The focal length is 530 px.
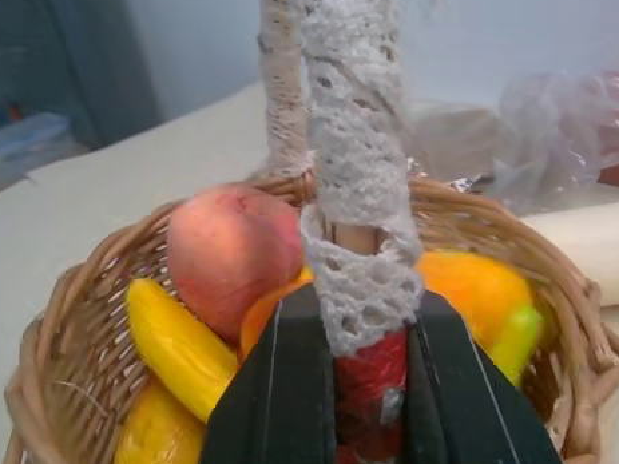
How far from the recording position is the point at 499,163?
0.431m

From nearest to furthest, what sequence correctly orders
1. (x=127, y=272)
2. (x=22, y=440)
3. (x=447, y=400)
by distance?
(x=447, y=400)
(x=22, y=440)
(x=127, y=272)

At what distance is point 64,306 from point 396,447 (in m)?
0.185

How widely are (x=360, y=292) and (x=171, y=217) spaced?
0.172 metres

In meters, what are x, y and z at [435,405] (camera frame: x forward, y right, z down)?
(0.061, 0.015, 0.020)

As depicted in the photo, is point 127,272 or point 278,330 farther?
point 127,272

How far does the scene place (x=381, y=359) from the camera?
7.0 centimetres

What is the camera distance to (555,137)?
1.321ft

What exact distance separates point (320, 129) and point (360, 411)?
0.038 metres

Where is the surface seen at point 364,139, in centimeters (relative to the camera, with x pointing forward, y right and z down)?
(7.0, 0.7, -1.2)

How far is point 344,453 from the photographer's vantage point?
0.073m

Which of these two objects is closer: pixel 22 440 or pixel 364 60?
pixel 364 60

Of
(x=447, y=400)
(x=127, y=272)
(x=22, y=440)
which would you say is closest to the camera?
(x=447, y=400)

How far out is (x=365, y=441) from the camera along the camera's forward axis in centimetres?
7.2

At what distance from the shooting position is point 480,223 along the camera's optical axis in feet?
0.785

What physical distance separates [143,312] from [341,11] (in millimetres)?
166

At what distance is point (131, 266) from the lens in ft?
0.822

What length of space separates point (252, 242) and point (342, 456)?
14.9 cm

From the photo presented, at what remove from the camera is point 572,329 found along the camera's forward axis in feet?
0.609

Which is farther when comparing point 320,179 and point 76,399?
point 76,399

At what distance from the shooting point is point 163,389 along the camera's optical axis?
0.691 ft

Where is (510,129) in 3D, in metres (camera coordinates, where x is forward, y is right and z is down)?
(0.434, 0.163, -0.084)

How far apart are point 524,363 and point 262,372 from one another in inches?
5.79
